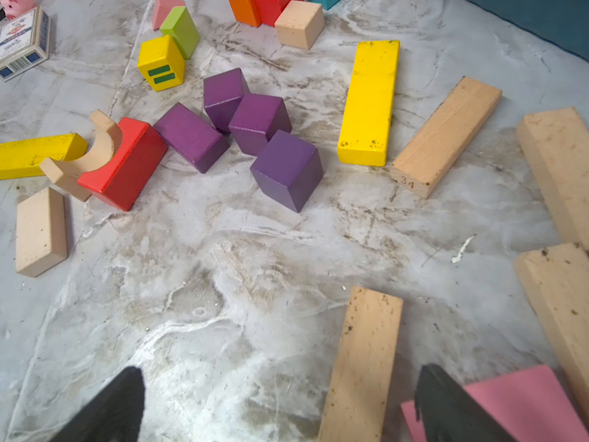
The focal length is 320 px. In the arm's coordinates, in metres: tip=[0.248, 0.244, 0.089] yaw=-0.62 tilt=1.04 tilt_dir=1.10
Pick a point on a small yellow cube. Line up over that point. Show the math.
Small yellow cube: pixel (160, 62)
Spot straight below the gripper: (320, 394)
Offset right in the picture: about -0.117 m
Offset up in the picture: about 0.224 m
Picture right, in the arm's axes = (cos(yaw), sin(yaw)) = (cos(-0.62), sin(-0.62)) = (0.814, -0.581)
Picture up, in the arm's axes = (-sin(yaw), cos(yaw)) = (0.581, 0.814)
Move = offset right * picture right + offset up * picture up = -0.117 * (0.814, -0.581) + 0.224 * (0.581, 0.814) = (0.035, 0.250) m
New position = tip + move = (0.248, 0.244) + (0.035, 0.250) = (0.283, 0.494) m
Distance to move = sqrt(0.035^2 + 0.250^2) = 0.252 m
Already lined up (within 0.02 m)? 0.252 >= 0.02, so no
